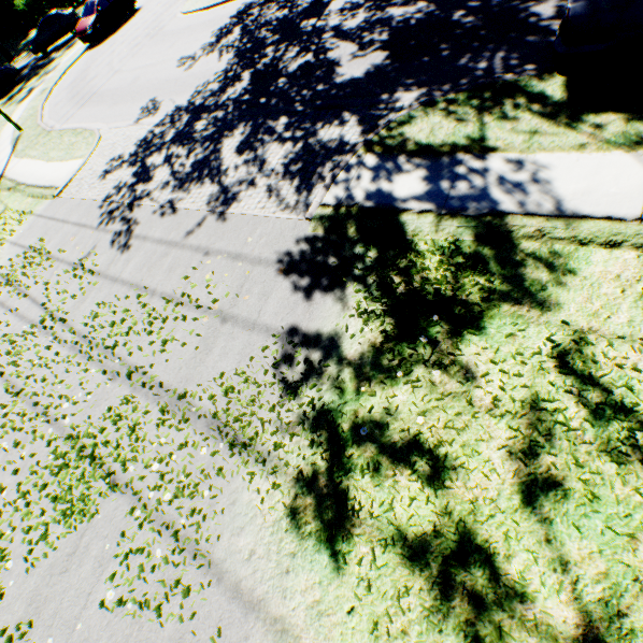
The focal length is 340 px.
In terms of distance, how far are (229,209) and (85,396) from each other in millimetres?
4322

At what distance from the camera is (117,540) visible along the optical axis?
13.9 ft

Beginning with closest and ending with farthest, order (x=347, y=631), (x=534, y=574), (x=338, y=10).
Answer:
(x=534, y=574) → (x=347, y=631) → (x=338, y=10)

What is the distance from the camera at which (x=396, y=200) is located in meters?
5.34

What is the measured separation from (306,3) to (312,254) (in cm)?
1174

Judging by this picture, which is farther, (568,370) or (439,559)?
(568,370)

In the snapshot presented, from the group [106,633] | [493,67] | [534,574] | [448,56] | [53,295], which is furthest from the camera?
[53,295]

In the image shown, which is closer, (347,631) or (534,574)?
(534,574)

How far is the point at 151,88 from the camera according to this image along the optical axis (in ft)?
44.5

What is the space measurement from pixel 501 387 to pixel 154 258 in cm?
681

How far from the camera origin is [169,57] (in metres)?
15.0

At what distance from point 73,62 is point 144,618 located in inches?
1205

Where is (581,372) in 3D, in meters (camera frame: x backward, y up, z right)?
(-3.31, -0.50, 2.55)

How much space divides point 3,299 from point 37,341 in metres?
2.82

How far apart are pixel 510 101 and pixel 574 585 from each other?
640 cm

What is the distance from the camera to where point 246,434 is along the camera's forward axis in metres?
4.28

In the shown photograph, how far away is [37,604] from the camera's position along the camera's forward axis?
418cm

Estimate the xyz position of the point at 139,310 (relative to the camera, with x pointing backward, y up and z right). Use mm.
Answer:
(-6509, 204, -3398)

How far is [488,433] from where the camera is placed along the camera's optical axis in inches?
130

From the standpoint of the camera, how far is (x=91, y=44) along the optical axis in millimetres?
23571

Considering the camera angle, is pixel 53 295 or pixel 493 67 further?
pixel 53 295

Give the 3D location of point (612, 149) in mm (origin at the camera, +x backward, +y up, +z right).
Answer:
(-4364, 2186, 3721)

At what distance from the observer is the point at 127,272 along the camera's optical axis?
735 cm
